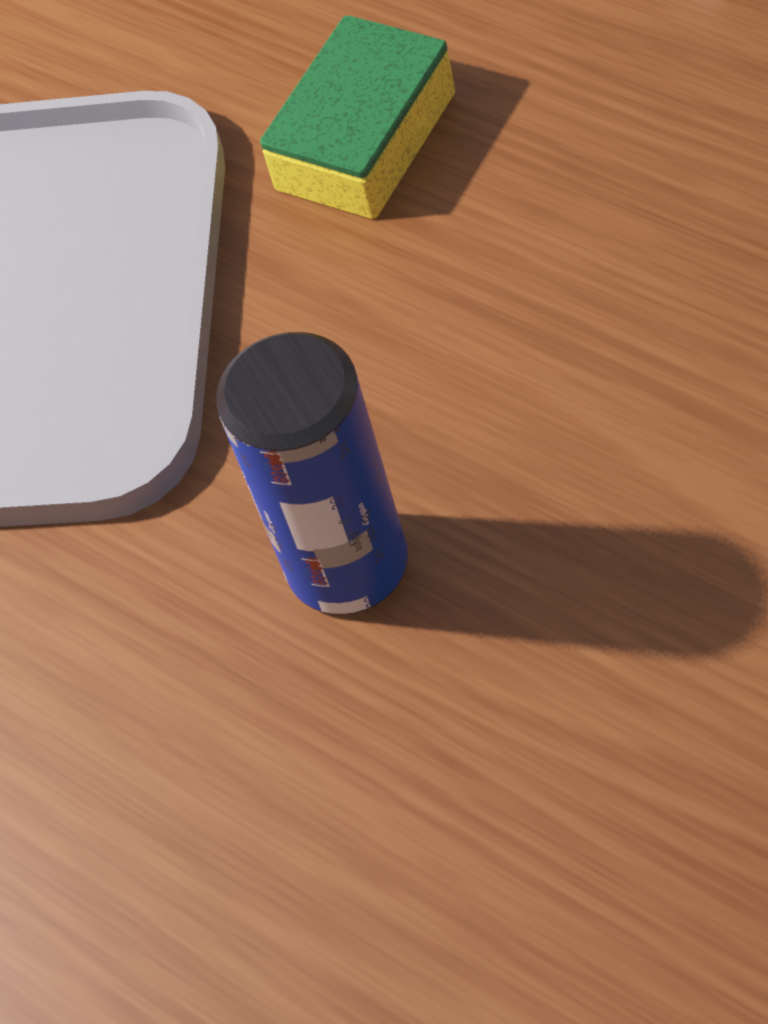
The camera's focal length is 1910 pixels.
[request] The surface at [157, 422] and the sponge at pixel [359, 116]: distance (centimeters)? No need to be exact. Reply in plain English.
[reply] distance from the surface at [157, 422] to the sponge at pixel [359, 116] is roughly 18 cm
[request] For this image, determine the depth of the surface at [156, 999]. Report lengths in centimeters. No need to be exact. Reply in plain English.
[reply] The picture puts the surface at [156, 999] at a depth of 73 cm.
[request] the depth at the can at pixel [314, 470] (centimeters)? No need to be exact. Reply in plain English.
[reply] The distance from the camera to the can at pixel [314, 470] comes out to 70 cm.
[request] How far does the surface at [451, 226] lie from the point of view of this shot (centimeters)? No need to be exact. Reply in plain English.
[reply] Relative to the camera, the surface at [451, 226] sits at a depth of 90 cm.
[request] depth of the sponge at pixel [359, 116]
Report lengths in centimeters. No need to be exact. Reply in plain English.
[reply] Relative to the camera, the sponge at pixel [359, 116] sits at a depth of 90 cm.
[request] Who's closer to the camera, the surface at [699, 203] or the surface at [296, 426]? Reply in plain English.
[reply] Depth-wise, of the surface at [699, 203] and the surface at [296, 426], the nearer is the surface at [296, 426].
